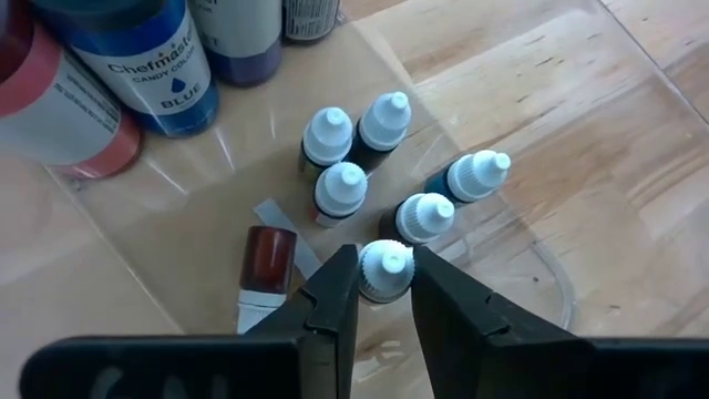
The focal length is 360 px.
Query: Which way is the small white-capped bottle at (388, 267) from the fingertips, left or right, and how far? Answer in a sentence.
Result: It comes to 2mm to the left.
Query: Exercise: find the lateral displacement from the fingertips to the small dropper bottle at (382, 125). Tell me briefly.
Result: 1mm to the left.
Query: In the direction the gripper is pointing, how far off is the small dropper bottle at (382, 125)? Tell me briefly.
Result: 34mm.
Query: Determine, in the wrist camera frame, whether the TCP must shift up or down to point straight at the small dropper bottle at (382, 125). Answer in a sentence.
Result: I'd say up.
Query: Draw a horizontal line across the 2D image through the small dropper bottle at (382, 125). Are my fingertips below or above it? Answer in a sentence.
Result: The fingertips appear below the small dropper bottle at (382, 125) in the 2D image.
